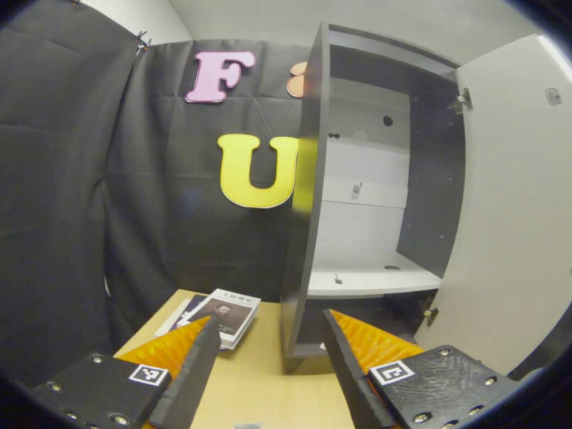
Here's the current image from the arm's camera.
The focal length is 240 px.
From the lens, the surface at x=176, y=218 is about 85.4 cm away.
From the lens, the surface at x=385, y=192 is about 72.8 cm away.
From the lens, the surface at x=290, y=56 is about 83.0 cm away.
From the lens, the surface at x=404, y=136 is about 71.3 cm away.
From the lens, the surface at x=171, y=74 is about 74.0 cm away.
From the lens, the surface at x=391, y=214 is about 74.9 cm away.
